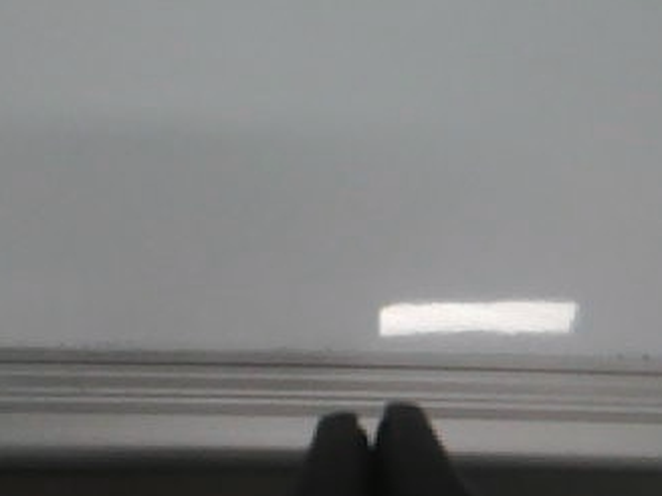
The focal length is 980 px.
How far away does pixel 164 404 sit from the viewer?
0.626 ft

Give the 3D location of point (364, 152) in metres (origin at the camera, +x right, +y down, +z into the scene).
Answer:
(0.007, -0.019, 0.194)

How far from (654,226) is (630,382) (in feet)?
0.103

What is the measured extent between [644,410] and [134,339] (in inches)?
3.93

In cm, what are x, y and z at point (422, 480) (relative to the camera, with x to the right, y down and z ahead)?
(0.9, 2.2, 9.4)

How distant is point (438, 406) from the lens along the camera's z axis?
0.190 meters

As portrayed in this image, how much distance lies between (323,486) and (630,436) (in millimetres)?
114

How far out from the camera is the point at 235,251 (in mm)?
193

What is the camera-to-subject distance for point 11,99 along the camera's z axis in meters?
0.192

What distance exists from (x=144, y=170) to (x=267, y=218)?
25 mm

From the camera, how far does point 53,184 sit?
0.192 m

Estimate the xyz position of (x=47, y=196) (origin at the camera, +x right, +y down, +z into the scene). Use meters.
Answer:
(-0.054, -0.010, 0.192)

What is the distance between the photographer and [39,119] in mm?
192

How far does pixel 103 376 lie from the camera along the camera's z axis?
0.623ft

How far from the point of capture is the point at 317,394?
191mm

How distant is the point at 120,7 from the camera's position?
19.2 cm

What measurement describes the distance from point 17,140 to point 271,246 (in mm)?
52
